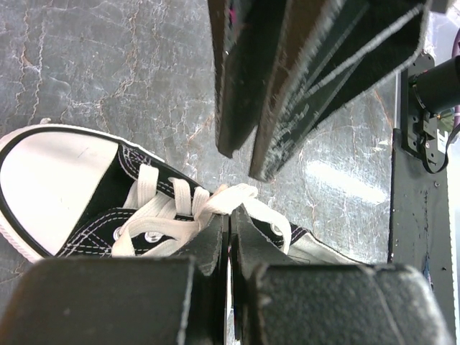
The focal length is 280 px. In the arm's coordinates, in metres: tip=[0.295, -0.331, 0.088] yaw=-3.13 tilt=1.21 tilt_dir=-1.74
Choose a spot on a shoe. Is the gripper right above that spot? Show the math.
Shoe: pixel (83, 192)
Where the gripper would land: (231, 208)
Offset right in the picture ~ -0.073 m
Offset up in the picture ~ 0.008 m
Picture right, in the arm's axes = (cos(yaw), sin(yaw)) = (cos(-3.13), sin(-3.13)) = (-1.000, -0.012)
Picture up, in the arm's axes = (-sin(yaw), cos(yaw)) = (0.012, -1.000)
Move = offset right * picture right + offset up * picture up = -0.073 * (-1.000, -0.012) + 0.008 * (0.012, -1.000) = (0.073, -0.007) m
Goal = tip + move = (0.295, -0.331) + (0.073, -0.007) = (0.368, -0.338) m
Distance to move = sqrt(0.073**2 + (-0.007)**2) = 0.073 m
Lined up (within 0.02 m)? 0.073 >= 0.02, so no
